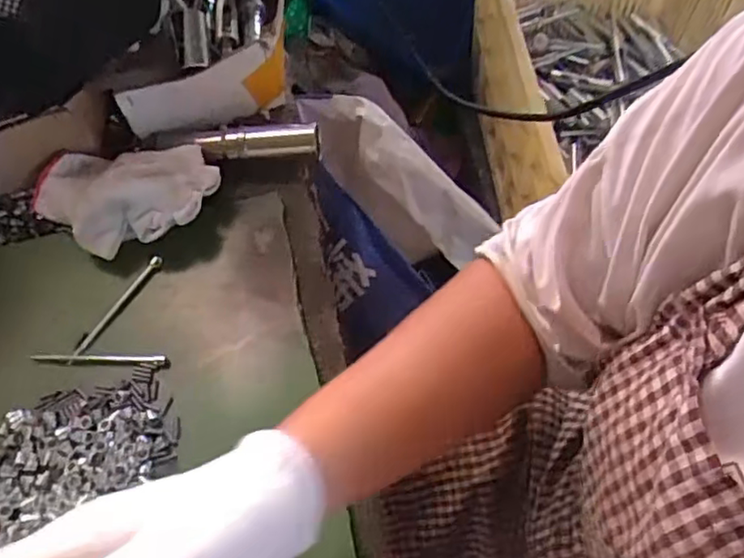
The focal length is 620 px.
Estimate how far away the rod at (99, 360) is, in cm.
40.4
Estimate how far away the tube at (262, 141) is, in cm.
46.6
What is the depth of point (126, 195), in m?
0.41
